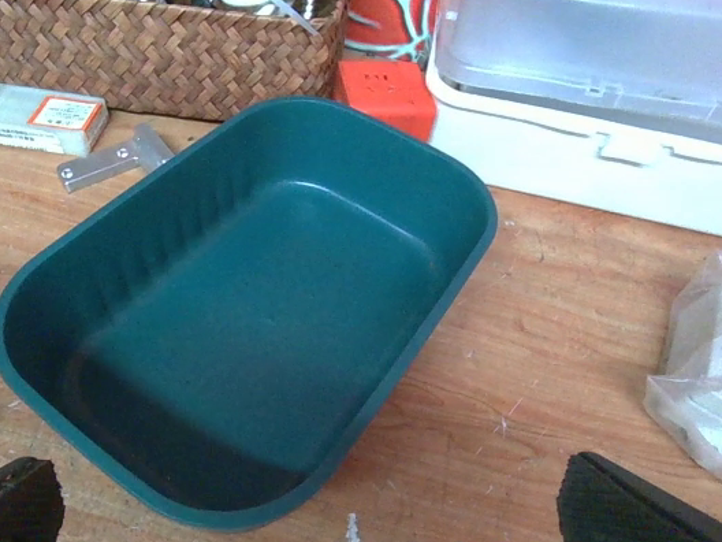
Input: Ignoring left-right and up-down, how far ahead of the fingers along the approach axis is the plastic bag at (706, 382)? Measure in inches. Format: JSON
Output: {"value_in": 5.8}
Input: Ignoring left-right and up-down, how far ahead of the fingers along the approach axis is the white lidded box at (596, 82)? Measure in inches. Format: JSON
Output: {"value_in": 10.7}
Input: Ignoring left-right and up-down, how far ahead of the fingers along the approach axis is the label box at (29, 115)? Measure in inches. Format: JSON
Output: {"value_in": 12.4}
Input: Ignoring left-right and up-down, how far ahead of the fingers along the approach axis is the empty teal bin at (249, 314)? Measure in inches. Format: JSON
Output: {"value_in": 7.8}
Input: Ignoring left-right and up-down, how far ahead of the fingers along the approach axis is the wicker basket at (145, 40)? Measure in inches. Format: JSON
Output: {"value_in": 12.7}
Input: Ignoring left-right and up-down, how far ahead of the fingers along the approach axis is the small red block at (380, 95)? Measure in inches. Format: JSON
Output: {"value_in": 11.9}
